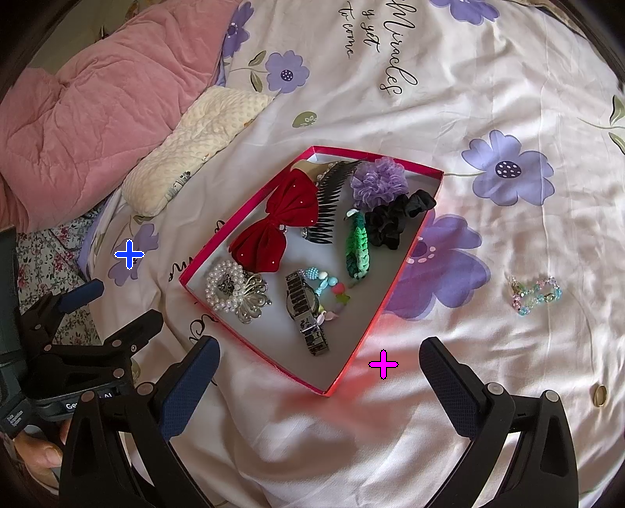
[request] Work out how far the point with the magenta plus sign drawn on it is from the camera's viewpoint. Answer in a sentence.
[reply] Looking through the camera, the point with the magenta plus sign drawn on it is about 177 millimeters away.
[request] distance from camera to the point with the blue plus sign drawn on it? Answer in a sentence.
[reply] In camera coordinates, the point with the blue plus sign drawn on it has a depth of 359 millimeters.
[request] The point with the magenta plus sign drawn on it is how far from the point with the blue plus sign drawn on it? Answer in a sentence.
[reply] Going straight from the point with the blue plus sign drawn on it to the point with the magenta plus sign drawn on it covers 469 millimeters.
